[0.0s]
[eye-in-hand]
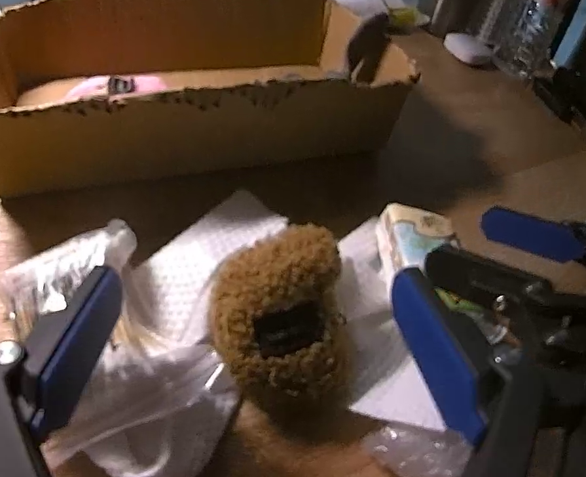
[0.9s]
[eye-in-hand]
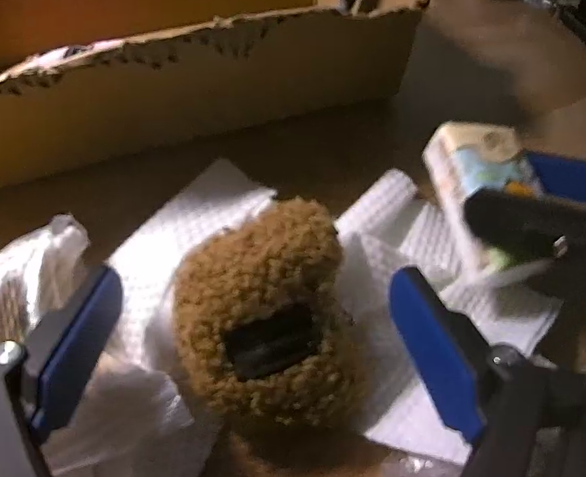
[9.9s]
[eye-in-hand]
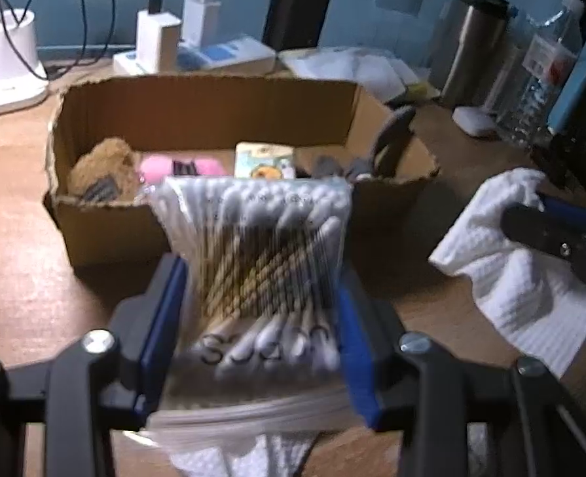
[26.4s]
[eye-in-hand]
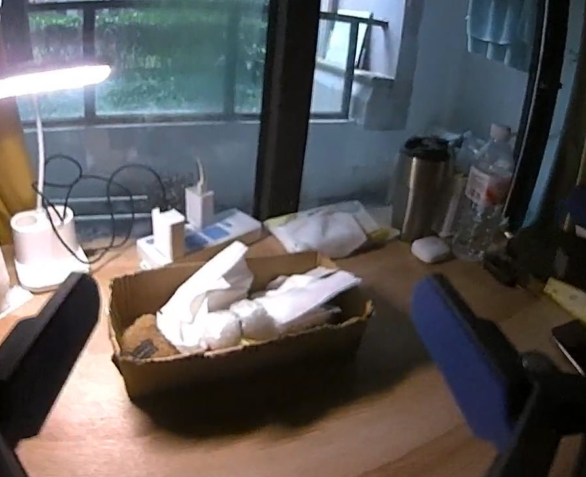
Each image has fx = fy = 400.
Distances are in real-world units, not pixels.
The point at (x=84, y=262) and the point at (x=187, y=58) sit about 14.6 inches from each other.
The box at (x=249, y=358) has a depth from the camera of 14.5 inches.
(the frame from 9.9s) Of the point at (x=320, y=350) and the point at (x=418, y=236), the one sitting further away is the point at (x=418, y=236).
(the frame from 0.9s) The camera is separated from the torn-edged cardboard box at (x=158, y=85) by 5.7 inches.
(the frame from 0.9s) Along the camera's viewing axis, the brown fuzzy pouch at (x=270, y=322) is 4.2 inches out.
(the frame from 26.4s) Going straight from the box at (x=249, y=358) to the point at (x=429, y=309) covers 11.2 inches.
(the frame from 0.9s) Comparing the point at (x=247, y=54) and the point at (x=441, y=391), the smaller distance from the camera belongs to the point at (x=441, y=391).
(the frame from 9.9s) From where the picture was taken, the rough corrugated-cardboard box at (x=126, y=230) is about 8.2 inches away.
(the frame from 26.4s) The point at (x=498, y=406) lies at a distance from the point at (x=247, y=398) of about 13.4 inches.
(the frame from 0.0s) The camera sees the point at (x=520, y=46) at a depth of 15.5 inches.
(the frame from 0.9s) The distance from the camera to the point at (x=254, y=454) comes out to 4.9 inches.
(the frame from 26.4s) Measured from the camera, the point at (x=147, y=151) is 25.9 inches away.
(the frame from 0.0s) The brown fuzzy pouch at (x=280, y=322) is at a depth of 5.7 inches.
